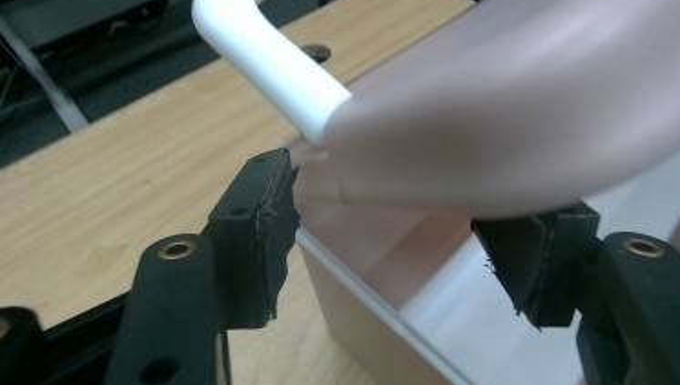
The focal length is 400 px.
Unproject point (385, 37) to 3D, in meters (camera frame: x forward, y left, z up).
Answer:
(0.524, -0.061, 0.206)

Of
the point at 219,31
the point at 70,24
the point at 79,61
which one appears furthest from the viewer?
the point at 79,61

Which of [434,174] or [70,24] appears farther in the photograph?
[70,24]

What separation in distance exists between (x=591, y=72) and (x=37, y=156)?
0.505 meters

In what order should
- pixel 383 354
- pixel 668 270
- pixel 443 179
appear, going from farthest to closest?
pixel 383 354
pixel 443 179
pixel 668 270

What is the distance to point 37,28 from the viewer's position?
1374 millimetres

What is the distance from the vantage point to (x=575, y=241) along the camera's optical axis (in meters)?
0.076

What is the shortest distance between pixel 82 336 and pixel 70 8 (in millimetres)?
1748

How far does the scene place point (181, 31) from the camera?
6.280ft

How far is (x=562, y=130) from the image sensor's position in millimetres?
71

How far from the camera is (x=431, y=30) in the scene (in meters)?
0.526

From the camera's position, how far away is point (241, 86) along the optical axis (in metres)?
0.474

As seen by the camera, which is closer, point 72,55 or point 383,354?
point 383,354

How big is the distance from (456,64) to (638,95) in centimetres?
3.3

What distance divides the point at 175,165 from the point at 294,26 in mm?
279

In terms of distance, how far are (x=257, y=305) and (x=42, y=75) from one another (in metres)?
1.761

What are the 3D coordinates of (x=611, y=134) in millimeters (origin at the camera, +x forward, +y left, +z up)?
(69, -49, 11)

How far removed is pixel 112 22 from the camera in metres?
1.947

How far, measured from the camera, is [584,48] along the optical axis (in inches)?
2.58

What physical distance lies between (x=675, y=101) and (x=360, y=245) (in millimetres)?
144

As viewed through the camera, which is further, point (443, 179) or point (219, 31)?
point (219, 31)

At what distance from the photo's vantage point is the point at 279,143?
1.337 ft

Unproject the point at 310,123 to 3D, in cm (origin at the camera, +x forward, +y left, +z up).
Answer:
(11.9, 0.9, 2.1)
